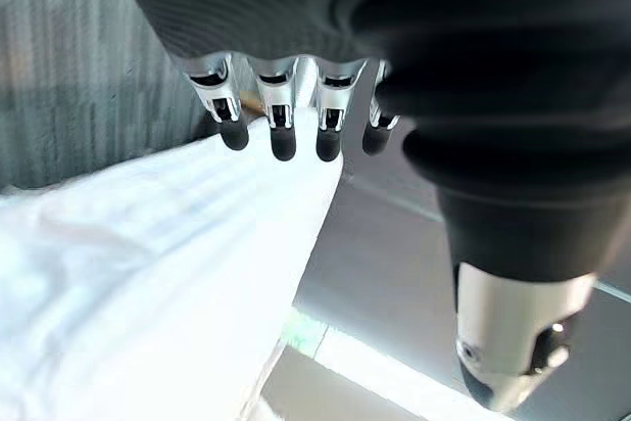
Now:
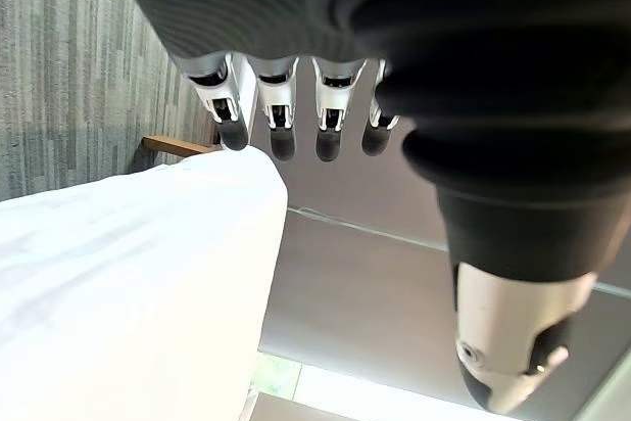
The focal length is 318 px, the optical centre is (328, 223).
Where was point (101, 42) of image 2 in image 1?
out of view
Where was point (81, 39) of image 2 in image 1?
out of view
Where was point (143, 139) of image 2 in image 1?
hidden
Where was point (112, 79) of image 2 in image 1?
hidden
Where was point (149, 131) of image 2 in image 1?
hidden
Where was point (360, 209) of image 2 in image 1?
[396, 180]
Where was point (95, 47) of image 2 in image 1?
hidden
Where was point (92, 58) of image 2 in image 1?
hidden
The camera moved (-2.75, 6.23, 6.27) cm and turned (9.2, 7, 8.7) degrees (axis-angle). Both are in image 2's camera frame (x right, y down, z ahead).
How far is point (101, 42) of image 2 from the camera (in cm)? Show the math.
Same point in image 1: out of view, so can't triangulate
Estimated depth ≈ 78.2 cm
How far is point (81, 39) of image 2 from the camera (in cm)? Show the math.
Same point in image 1: out of view, so can't triangulate
Estimated depth ≈ 72.8 cm
